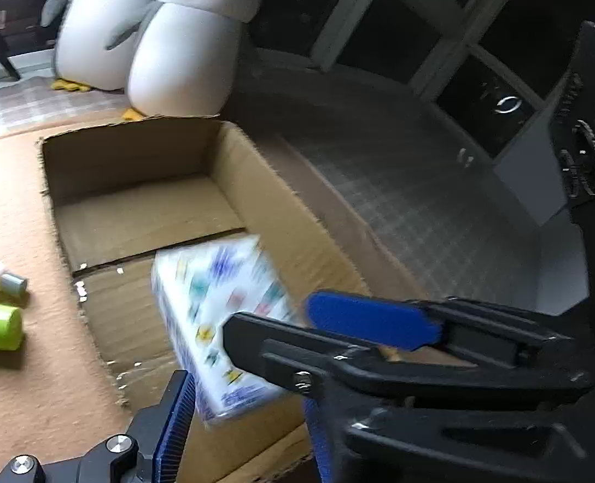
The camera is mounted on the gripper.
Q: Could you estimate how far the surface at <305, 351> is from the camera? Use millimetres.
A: 88
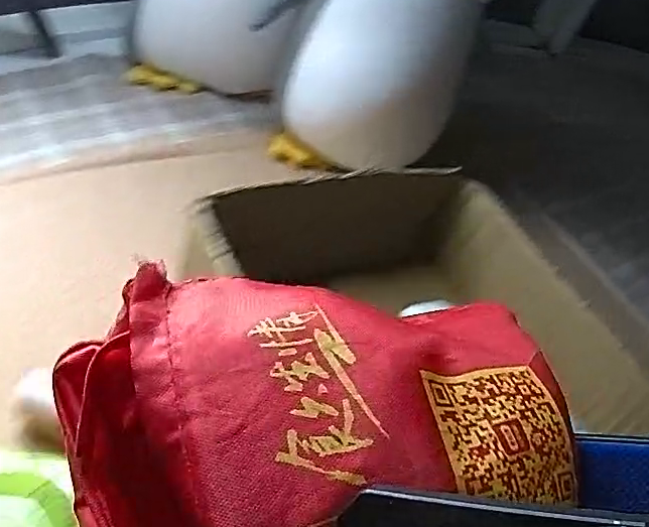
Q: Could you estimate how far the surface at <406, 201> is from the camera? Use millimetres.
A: 353
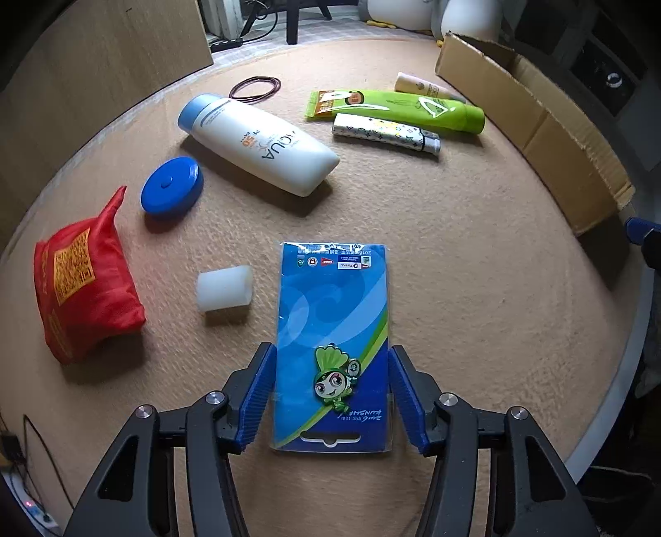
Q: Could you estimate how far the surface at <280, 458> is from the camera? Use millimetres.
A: 110
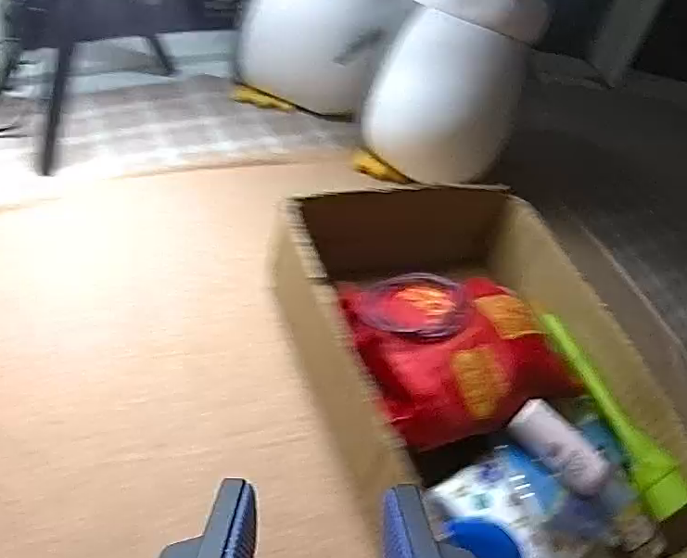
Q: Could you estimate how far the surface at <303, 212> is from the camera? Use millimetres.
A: 326
